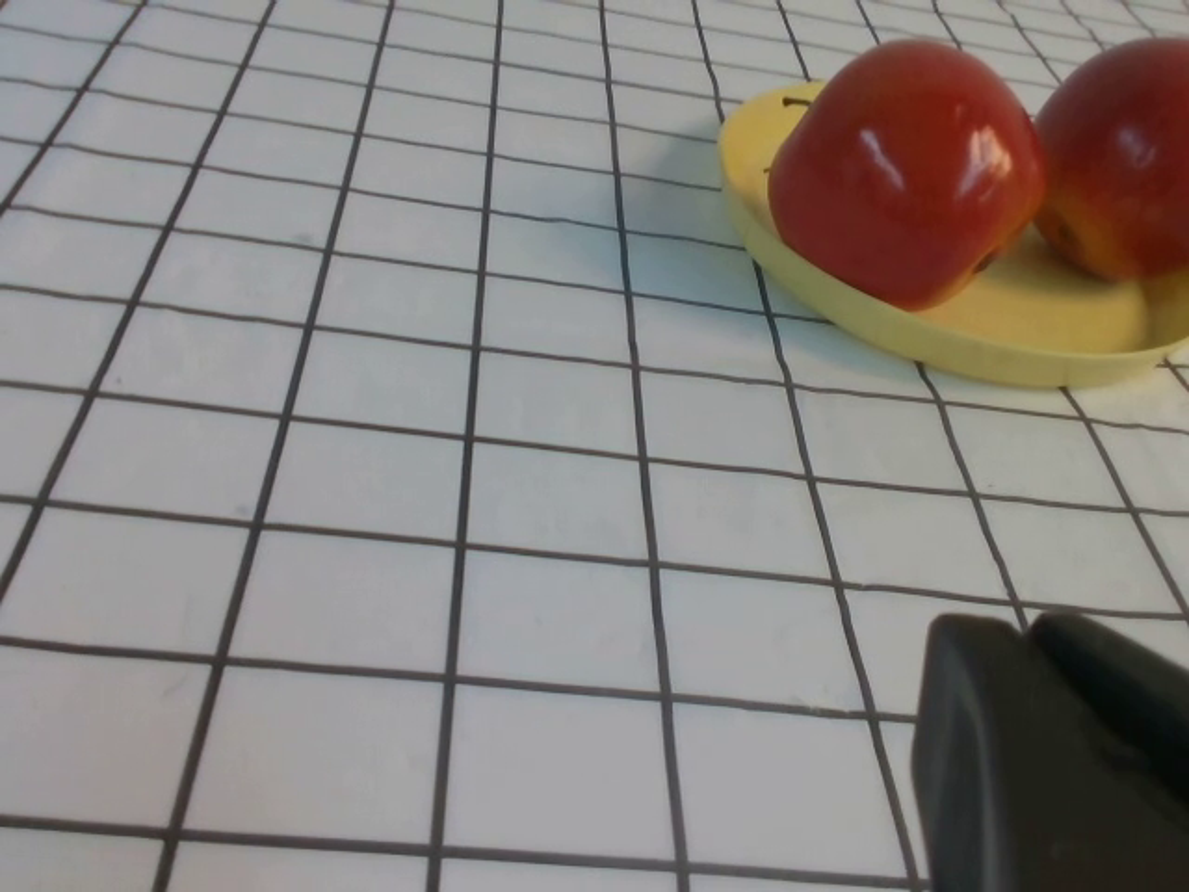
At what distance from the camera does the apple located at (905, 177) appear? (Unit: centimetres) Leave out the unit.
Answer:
33.0
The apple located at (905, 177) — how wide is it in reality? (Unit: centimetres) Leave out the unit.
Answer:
7.3
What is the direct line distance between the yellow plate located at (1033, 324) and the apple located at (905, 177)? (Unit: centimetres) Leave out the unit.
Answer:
9.2
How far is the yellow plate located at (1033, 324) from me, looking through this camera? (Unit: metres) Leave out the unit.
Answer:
0.389
